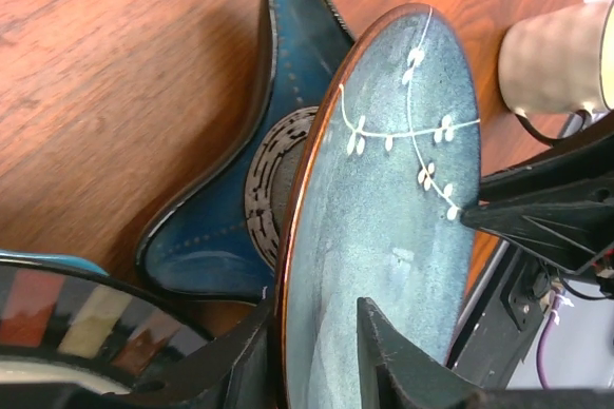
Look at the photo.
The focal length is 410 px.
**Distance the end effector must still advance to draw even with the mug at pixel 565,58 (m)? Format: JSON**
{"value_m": 0.235}

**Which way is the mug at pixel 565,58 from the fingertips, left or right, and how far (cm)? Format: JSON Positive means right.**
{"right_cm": 18.4}

